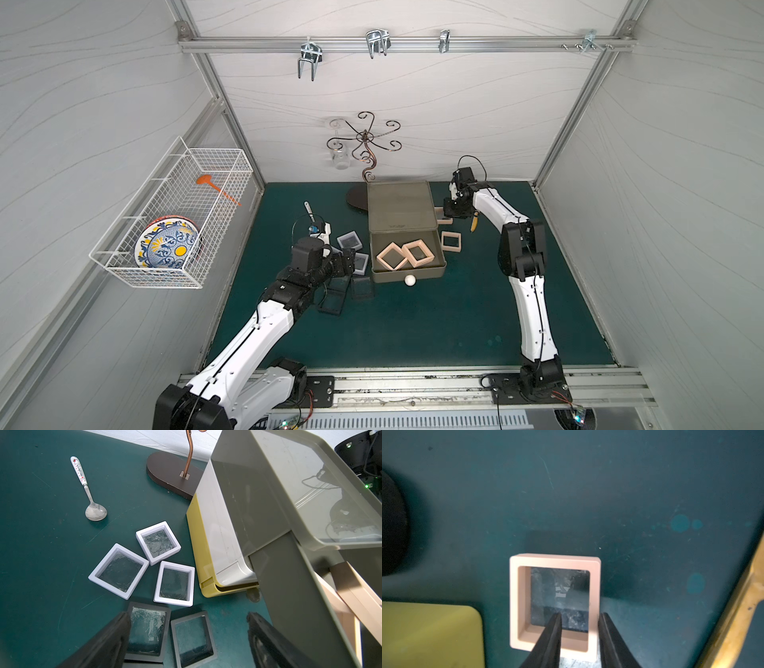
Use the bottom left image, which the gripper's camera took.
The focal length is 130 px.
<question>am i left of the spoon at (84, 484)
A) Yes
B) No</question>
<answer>B)</answer>
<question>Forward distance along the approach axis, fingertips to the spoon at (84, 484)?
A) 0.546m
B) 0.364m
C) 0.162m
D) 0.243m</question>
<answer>D)</answer>
